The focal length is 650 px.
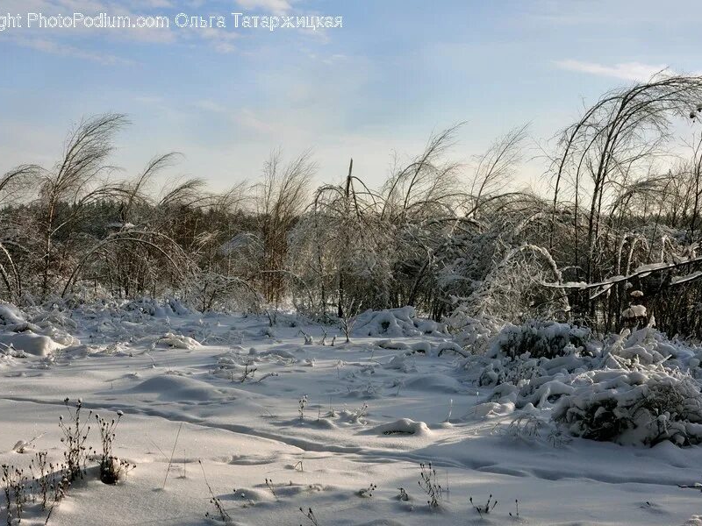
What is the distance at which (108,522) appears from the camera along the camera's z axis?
3.07 meters

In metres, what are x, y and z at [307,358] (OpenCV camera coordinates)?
(-0.52, 1.15, 7.85)

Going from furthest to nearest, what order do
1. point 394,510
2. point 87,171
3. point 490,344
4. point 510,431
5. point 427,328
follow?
point 87,171, point 427,328, point 490,344, point 510,431, point 394,510

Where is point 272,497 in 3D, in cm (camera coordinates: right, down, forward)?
(-41, 122, 339)

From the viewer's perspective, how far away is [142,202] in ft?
59.9

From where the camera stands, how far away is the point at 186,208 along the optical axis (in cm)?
2016

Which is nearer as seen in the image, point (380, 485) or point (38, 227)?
point (380, 485)

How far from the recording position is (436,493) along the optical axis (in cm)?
349

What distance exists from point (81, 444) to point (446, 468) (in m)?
2.26

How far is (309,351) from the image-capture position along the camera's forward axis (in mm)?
8469

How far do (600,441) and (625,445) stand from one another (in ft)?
0.54

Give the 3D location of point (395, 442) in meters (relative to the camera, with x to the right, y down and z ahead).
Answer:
(0.32, 1.30, 4.73)

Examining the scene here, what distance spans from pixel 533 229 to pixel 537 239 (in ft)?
0.75

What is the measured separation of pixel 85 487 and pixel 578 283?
8.84 feet

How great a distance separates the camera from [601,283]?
2.36 meters

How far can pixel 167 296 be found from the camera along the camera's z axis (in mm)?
12325

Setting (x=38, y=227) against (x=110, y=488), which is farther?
(x=38, y=227)

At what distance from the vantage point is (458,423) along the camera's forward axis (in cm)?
533

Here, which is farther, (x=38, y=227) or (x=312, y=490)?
(x=38, y=227)

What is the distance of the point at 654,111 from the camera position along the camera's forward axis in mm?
9598

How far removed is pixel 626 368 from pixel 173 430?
4017mm

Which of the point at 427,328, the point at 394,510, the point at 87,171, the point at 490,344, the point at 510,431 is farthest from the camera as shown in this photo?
the point at 87,171

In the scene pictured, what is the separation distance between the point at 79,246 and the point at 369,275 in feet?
32.0
